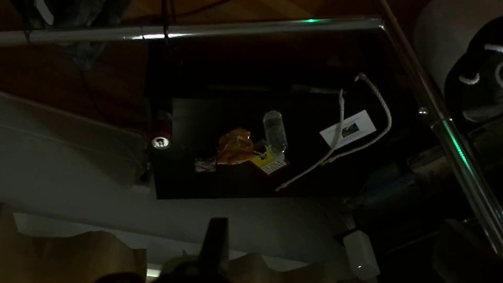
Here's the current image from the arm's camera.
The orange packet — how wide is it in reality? about 0.4 ft
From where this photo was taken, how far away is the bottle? about 4.1 ft
